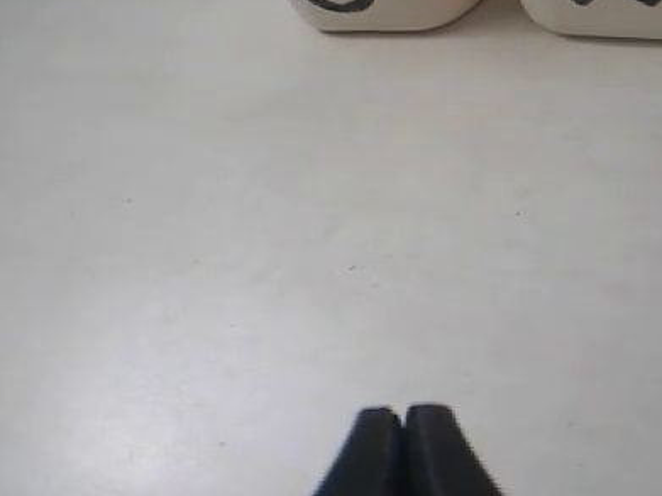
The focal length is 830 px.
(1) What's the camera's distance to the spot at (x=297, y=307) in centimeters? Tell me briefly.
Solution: Its depth is about 46.6 cm.
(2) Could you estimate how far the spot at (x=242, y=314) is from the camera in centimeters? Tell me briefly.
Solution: The depth is 48.0 cm.
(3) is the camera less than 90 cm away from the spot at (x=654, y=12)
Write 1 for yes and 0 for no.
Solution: 1
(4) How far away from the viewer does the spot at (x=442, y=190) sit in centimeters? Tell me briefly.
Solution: 47.1 cm, roughly.
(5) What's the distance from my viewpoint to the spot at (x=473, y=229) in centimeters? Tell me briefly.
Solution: Its depth is about 44.4 cm.
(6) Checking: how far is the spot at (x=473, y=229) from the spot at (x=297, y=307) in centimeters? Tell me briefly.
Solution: It comes to 10.7 cm.
